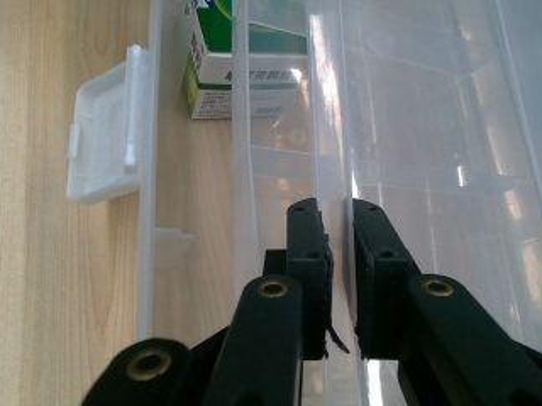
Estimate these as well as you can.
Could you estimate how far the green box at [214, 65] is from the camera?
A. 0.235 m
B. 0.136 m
A.
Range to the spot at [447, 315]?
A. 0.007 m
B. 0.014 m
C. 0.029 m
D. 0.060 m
D.
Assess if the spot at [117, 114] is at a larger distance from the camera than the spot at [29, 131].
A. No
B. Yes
A.
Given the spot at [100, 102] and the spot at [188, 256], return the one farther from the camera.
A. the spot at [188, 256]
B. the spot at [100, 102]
A.
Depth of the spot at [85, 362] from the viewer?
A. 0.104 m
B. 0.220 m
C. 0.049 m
B.
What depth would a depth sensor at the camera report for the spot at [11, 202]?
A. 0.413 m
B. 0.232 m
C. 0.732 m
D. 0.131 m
B.
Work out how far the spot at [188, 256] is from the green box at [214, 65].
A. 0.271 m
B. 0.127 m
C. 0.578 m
B.
